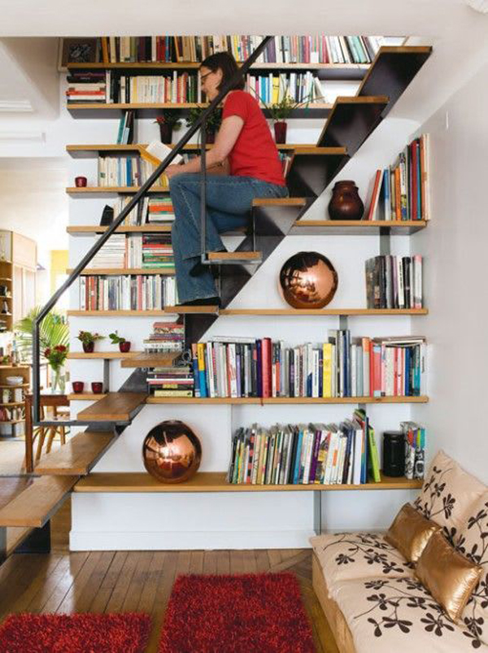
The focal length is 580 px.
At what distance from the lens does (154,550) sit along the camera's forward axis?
11.4 ft

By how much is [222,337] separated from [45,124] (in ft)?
5.64

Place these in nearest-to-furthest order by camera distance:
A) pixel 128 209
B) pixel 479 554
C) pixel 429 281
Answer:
pixel 479 554 → pixel 128 209 → pixel 429 281

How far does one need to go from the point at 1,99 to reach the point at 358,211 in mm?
2143

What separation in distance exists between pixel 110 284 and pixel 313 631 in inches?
83.3

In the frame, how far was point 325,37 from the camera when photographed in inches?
134

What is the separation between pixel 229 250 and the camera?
11.5 feet

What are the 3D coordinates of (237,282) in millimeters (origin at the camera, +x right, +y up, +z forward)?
(-39, 245, 3215)

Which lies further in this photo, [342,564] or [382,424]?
[382,424]

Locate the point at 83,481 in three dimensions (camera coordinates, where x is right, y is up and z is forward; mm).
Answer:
(-908, -878, 3256)

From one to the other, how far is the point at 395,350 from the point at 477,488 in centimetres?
101

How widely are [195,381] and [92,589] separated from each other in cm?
118

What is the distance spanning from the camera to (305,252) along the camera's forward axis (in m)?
3.34

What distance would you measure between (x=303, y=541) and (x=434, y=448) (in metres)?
0.99

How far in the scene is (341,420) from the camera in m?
3.55

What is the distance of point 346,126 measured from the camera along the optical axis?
114 inches

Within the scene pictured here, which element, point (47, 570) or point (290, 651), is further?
point (47, 570)

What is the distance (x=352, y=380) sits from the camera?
3281 mm

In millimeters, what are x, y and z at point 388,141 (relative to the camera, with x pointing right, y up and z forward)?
(883, 1135, 3525)

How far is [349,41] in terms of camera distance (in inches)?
134

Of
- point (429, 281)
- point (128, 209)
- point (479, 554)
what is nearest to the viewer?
point (479, 554)

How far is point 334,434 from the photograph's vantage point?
319 centimetres
